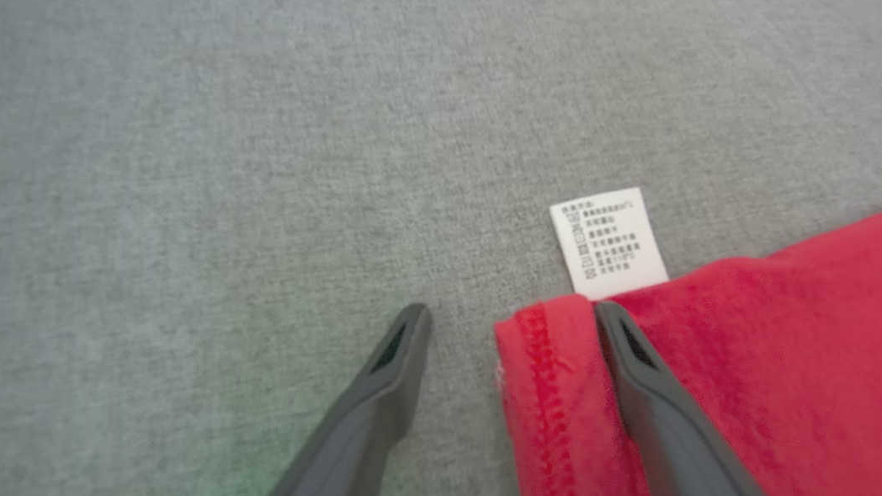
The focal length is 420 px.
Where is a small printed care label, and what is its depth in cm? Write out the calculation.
Location: (608, 241)
Opposite edges: (595, 194), (622, 292)
Span in pixels = √((622 - 595)² + (292 - 194)²) = 102 px
Physical span ≈ 2.8 cm
Depth = focal length · physical span / span in pixels = 420 · 2.8 / 102 = 11.5 cm
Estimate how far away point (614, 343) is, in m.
0.087
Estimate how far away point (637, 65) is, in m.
0.138
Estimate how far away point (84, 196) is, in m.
0.092
